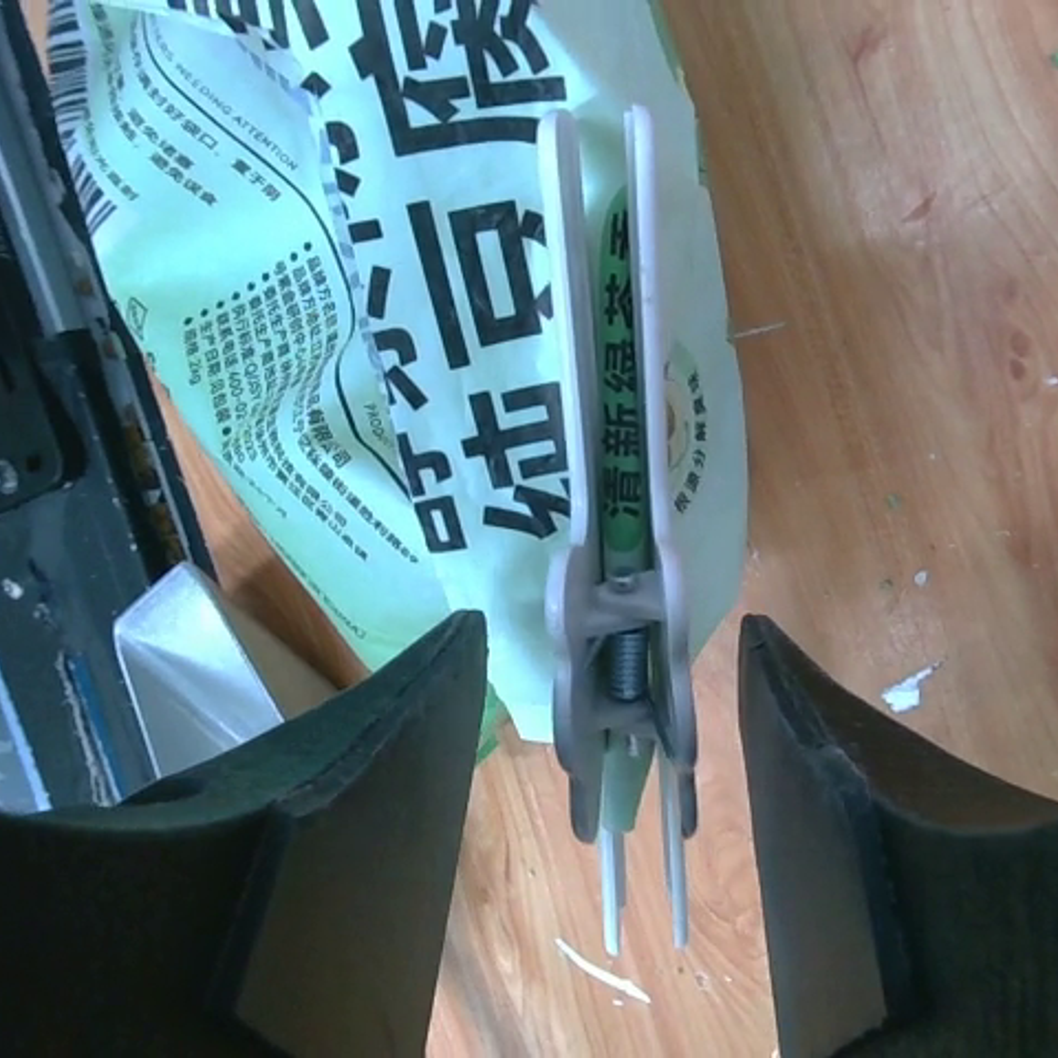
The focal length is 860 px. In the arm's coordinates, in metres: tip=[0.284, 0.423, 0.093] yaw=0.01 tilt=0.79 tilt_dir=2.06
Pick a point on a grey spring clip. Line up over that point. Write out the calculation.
Grey spring clip: at (574, 662)
Spot straight below the gripper: (611, 636)
Offset right in the picture ≈ 0.003 m
Offset up in the picture ≈ 0.002 m
Picture right, in the arm's axes = (cos(yaw), sin(yaw)) = (cos(0.01), sin(0.01)) = (1.000, 0.010)
Picture up, in the arm's axes = (-sin(yaw), cos(yaw)) = (-0.010, 1.000)
Move = offset right * picture right + offset up * picture up = 0.003 * (1.000, 0.010) + 0.002 * (-0.010, 1.000) = (0.003, 0.002) m
New position = tip + move = (0.284, 0.423) + (0.003, 0.002) = (0.287, 0.425) m
Distance to move = sqrt(0.003^2 + 0.002^2) = 0.004 m
Lined up to begin with (within 0.02 m)? 0.004 < 0.02, so yes
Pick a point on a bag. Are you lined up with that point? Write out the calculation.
Bag: at (303, 287)
Spot straight below the gripper: (611, 636)
Offset right in the picture ≈ -0.072 m
Offset up in the picture ≈ 0.062 m
Picture right, in the arm's axes = (cos(yaw), sin(yaw)) = (cos(0.01), sin(0.01)) = (1.000, 0.010)
Picture up, in the arm's axes = (-sin(yaw), cos(yaw)) = (-0.010, 1.000)
Move = offset right * picture right + offset up * picture up = -0.072 * (1.000, 0.010) + 0.062 * (-0.010, 1.000) = (-0.073, 0.061) m
New position = tip + move = (0.284, 0.423) + (-0.073, 0.061) = (0.211, 0.484) m
Distance to move = sqrt((-0.073)^2 + 0.061^2) = 0.095 m
Lined up (within 0.02 m)? 0.095 >= 0.02, so no
